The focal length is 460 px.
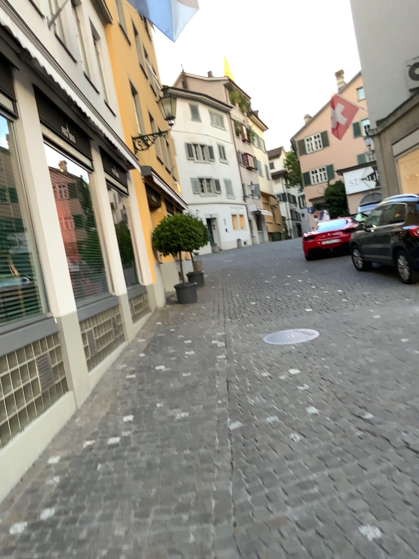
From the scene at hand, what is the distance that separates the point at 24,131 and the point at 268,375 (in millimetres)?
3381

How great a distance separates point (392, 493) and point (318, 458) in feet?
1.81

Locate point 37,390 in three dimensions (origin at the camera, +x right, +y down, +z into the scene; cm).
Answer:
(-142, 97, 382)

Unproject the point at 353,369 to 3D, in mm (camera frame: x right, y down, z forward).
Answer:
(1373, 905, 4367)

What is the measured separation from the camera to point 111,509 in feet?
8.73

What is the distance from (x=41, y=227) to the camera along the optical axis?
14.9 ft

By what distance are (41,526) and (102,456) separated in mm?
827

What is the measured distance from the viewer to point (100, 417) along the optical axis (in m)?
4.18

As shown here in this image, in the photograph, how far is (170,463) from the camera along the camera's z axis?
3117 millimetres

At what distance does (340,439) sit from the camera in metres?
3.08

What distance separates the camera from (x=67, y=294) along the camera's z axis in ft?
15.1

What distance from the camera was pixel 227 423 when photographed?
142 inches

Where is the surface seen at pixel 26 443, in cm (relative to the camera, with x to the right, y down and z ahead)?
(-131, 122, 332)

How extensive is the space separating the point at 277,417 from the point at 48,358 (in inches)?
80.8

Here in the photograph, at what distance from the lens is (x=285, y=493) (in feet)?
8.35

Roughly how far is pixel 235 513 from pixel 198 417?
140 cm

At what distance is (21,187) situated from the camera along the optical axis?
4488 millimetres
